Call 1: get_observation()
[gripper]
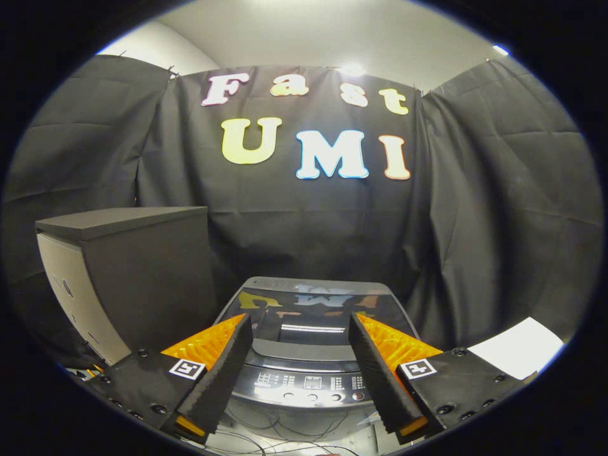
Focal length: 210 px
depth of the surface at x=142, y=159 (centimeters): 84.4
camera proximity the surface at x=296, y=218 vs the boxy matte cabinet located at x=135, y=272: boxy matte cabinet located at x=135, y=272
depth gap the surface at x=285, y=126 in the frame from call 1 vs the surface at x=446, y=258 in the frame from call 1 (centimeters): 19.5
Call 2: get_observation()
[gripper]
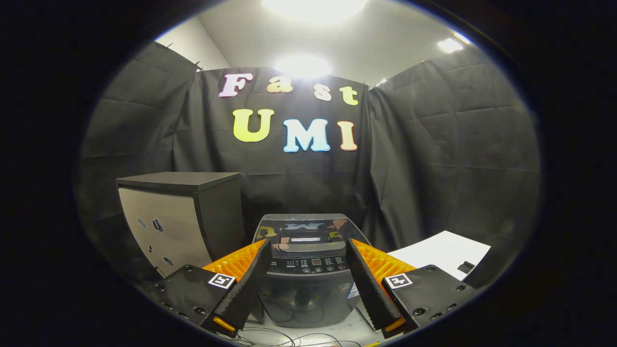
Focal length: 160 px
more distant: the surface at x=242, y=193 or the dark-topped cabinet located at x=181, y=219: surface at x=242, y=193
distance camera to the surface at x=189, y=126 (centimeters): 87.3
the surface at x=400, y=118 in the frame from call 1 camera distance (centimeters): 103.8
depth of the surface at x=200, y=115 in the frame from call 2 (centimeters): 91.2
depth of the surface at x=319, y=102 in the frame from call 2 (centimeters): 124.7
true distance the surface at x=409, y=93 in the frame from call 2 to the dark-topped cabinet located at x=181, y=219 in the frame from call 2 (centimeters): 163.9
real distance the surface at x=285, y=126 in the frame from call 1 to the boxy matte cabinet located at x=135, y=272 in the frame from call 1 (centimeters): 105.1
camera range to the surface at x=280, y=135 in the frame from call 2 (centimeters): 115.4
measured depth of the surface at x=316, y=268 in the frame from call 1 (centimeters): 100.7
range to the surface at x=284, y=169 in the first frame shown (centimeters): 100.1
